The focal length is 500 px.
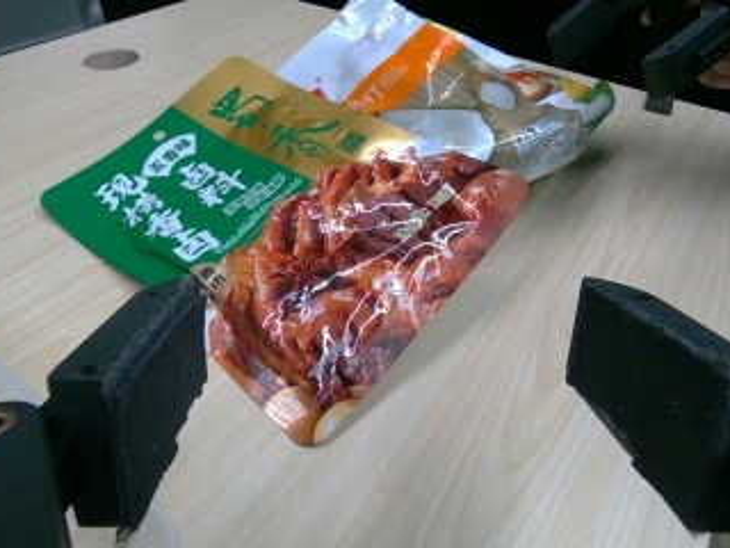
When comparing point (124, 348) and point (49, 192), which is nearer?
point (124, 348)

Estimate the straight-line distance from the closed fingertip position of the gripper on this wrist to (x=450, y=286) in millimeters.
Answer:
117

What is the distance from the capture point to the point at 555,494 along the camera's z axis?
0.185 meters

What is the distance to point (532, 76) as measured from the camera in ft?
1.075

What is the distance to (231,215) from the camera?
0.852 ft

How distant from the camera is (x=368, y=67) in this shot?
0.345 metres

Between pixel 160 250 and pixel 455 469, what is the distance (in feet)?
0.573

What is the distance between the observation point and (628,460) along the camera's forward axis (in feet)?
0.641

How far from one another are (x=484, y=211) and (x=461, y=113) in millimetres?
85

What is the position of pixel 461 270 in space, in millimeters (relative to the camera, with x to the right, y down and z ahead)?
(44, -2, 228)

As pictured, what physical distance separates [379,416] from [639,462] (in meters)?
0.130

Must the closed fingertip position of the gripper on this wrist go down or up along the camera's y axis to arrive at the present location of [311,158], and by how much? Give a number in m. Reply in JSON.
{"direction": "up", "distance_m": 0.071}

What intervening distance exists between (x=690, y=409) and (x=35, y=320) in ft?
0.837

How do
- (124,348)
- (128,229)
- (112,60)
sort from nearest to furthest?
(124,348), (128,229), (112,60)

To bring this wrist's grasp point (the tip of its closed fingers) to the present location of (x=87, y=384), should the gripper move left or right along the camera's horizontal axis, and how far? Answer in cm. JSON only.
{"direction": "left", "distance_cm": 4.1}

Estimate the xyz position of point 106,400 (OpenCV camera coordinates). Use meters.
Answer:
(-0.033, 0.016, 0.062)

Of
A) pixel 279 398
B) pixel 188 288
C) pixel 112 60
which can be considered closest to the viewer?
pixel 188 288

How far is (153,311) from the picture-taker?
0.080m

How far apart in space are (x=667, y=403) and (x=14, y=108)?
454 millimetres

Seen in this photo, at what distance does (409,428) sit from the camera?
20.0 cm

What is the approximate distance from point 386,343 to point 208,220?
0.394ft

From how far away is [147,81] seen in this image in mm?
410

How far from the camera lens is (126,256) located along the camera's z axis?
10.07 inches

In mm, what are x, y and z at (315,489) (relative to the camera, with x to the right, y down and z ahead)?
(-18, 79, 180)

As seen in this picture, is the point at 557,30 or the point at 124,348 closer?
the point at 124,348

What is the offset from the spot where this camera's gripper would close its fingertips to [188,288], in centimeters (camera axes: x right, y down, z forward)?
(-3.8, -0.4, -2.3)

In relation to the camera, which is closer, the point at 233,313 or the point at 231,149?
the point at 233,313
